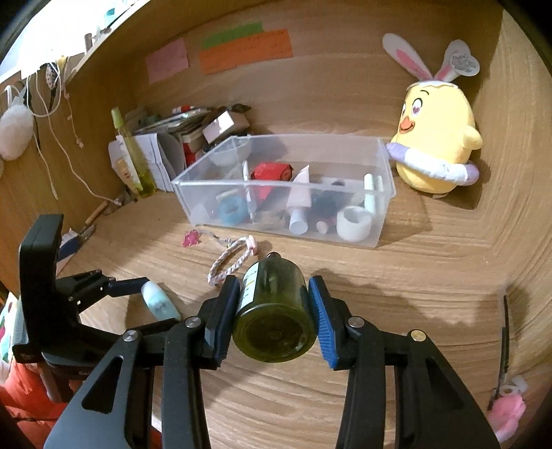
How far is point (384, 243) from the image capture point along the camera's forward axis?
221 mm

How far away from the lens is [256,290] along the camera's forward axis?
0.317 ft

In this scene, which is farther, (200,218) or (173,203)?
(173,203)

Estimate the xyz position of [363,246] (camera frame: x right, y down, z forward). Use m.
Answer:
(0.102, 0.019, 0.224)

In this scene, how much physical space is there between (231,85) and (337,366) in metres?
0.492

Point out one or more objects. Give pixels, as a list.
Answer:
- dark green glass bottle [274,311]

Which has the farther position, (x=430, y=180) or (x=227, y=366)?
(x=430, y=180)

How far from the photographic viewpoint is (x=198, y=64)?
0.356 metres

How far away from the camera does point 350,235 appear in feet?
0.719

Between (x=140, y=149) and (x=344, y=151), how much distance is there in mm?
405

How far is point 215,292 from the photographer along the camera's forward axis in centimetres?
21.1

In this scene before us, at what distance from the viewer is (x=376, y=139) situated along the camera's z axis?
0.897ft

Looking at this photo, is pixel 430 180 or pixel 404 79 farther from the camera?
pixel 404 79

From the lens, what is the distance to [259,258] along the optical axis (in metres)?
0.237

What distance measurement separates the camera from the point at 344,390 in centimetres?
11.9

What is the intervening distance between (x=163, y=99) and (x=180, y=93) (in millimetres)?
63

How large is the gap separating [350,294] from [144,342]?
172 millimetres

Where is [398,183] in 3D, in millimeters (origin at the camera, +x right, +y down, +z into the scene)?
(209, -76, 303)
